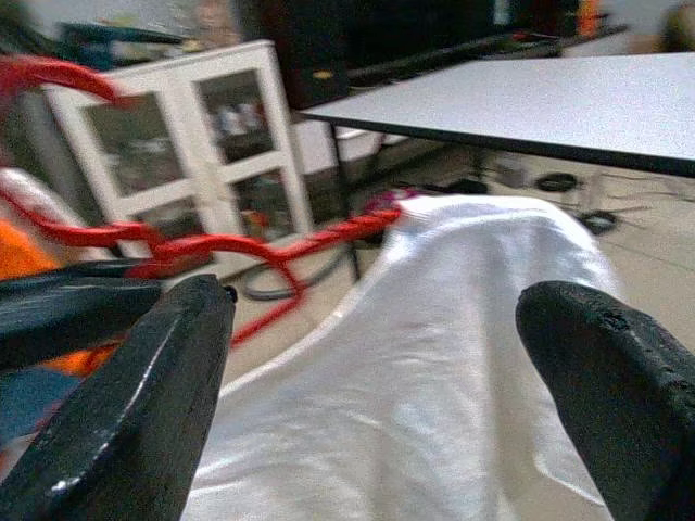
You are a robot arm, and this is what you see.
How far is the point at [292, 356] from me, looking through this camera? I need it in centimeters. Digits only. 18.5
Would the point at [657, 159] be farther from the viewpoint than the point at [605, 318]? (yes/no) Yes.
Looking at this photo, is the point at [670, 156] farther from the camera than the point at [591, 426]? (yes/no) Yes.
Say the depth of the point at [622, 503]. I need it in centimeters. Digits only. 7.2
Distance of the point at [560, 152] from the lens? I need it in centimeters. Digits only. 60.1
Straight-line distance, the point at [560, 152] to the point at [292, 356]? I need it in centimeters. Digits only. 55.7
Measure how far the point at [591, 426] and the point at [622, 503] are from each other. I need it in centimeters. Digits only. 1.2
